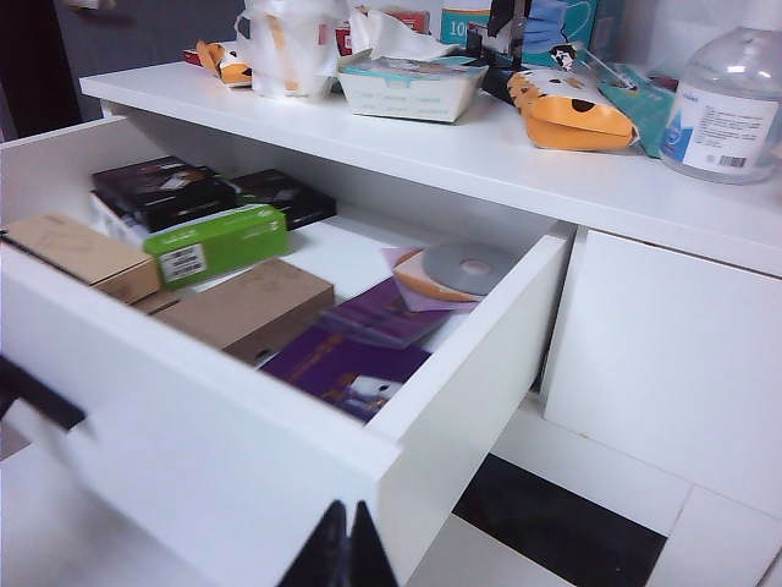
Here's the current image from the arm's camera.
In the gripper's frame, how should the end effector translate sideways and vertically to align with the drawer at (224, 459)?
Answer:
8.3 cm to the left; 14.0 cm down
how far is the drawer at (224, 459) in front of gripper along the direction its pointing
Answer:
around 13.5 cm
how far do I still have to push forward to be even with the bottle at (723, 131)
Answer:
around 34.9 cm
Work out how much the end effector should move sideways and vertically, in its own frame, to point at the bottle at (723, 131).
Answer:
23.8 cm to the right; 3.1 cm down
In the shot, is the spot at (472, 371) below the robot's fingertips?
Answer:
no
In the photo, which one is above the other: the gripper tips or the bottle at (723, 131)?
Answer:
the bottle at (723, 131)
